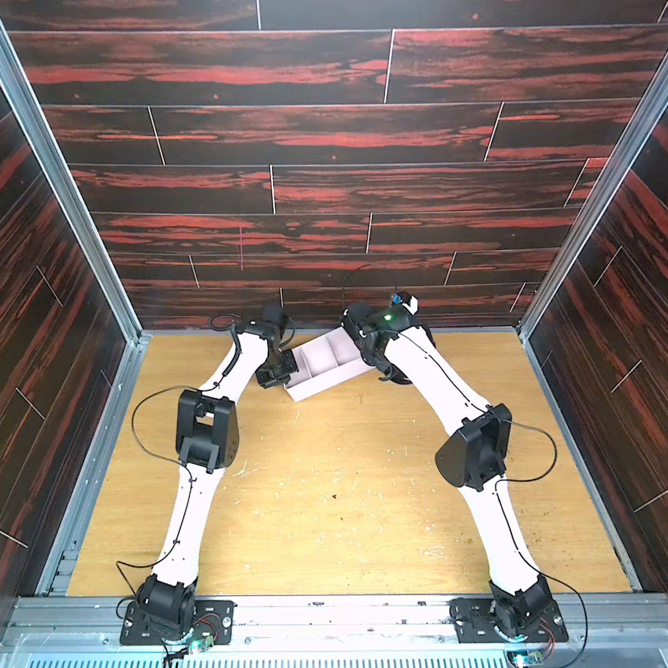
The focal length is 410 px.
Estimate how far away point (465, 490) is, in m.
0.621
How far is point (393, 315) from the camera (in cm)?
68.3
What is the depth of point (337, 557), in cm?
83.1
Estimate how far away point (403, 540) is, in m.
0.850
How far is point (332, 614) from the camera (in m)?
0.773
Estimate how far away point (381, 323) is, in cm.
68.1
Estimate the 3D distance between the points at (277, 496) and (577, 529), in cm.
64.1
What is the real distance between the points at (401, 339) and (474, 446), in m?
0.195
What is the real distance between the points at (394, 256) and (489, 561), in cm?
70.8
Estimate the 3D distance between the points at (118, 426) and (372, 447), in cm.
64.4
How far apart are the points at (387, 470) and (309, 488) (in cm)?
18.5
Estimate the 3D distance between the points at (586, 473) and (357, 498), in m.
0.576
